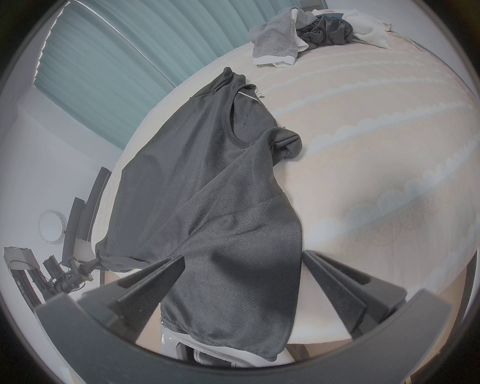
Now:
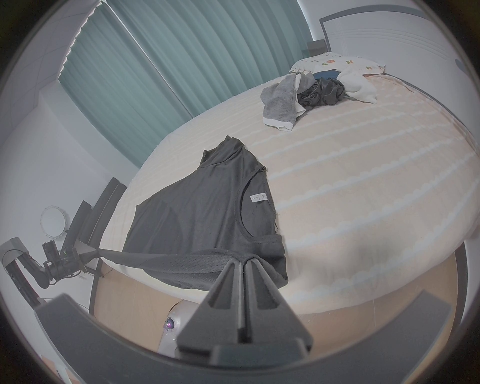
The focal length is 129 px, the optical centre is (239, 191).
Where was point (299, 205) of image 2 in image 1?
[331, 149]
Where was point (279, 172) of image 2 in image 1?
[285, 107]
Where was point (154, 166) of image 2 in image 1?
[134, 144]
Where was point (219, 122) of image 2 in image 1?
[201, 80]
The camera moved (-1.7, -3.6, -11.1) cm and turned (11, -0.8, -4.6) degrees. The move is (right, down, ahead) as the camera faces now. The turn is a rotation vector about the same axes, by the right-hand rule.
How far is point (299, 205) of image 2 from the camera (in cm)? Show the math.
Same point in image 1: (331, 149)
Lens distortion: too large to triangulate
Depth ≈ 21.6 cm
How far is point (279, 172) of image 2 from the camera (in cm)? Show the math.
Same point in image 1: (285, 107)
Lens distortion: too large to triangulate
Depth ≈ 28.0 cm
